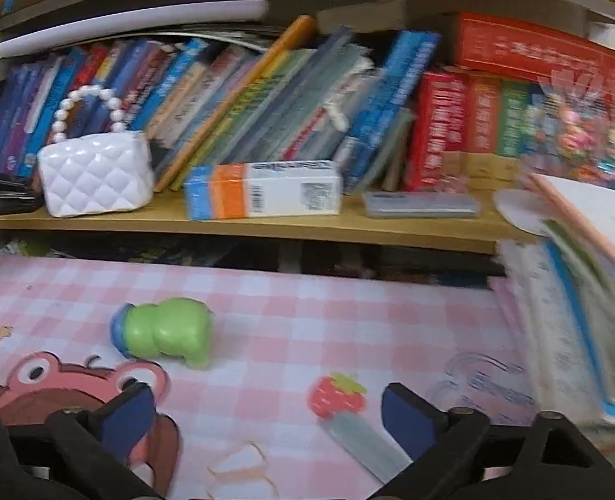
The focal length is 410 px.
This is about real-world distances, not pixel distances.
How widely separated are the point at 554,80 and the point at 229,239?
382 mm

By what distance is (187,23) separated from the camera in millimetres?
364

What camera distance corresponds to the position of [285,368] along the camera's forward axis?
0.29 m

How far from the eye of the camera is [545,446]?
0.07m

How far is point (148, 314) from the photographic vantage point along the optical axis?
27.6 cm

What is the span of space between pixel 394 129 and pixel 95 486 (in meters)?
0.41

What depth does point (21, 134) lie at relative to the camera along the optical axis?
1.442 ft

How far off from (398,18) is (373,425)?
0.41 metres

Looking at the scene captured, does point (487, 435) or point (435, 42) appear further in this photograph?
point (435, 42)

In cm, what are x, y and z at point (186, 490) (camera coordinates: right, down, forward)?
(-6.8, 13.7, 19.7)

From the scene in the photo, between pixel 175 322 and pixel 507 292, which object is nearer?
pixel 175 322

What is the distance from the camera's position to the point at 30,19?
0.38 m

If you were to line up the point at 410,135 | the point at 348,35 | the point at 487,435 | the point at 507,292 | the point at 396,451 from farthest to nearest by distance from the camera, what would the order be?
the point at 410,135
the point at 348,35
the point at 507,292
the point at 396,451
the point at 487,435

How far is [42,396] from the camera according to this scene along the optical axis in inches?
9.68

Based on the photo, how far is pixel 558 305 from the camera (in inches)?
9.31

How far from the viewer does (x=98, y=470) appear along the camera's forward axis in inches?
2.27

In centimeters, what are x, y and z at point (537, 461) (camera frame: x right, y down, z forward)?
(4.6, 3.9, 6.2)

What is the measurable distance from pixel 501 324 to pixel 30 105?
59.3 cm

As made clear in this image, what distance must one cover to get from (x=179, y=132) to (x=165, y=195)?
7.9cm

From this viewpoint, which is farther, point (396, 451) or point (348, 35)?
point (348, 35)

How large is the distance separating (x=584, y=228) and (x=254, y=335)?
0.829ft

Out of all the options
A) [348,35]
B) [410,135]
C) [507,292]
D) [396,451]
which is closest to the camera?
[396,451]

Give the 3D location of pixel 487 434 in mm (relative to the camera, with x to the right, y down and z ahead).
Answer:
(42, 40, 79)
